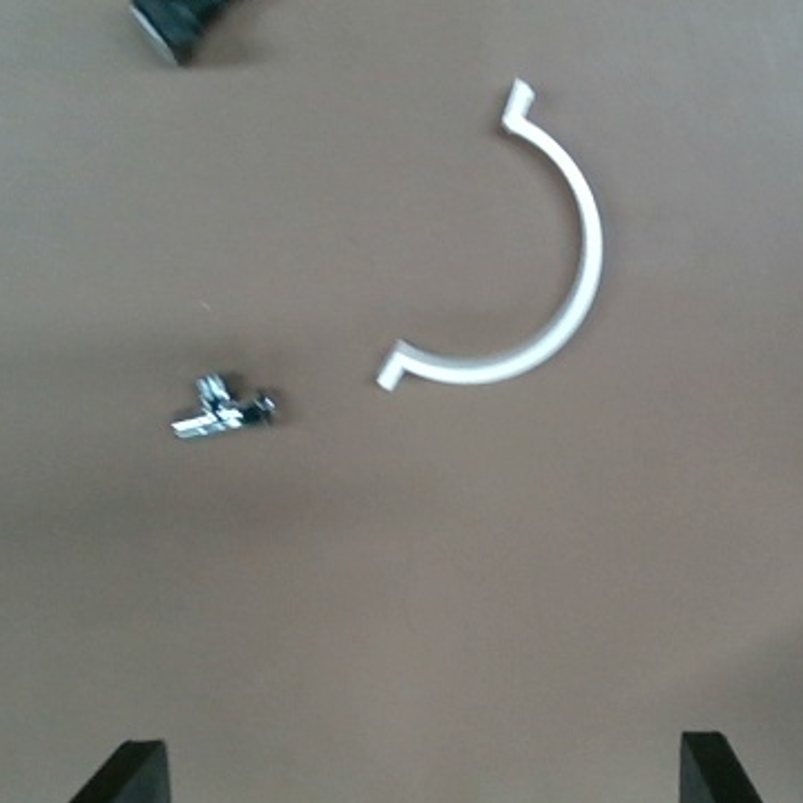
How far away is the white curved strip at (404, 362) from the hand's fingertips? Around 38.4 centimetres to the white curved strip at (404, 362).
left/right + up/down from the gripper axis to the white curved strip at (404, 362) The sideways and vertical offset from the gripper's axis to the white curved strip at (404, 362) is 3.9 centimetres left and 7.1 centimetres up.
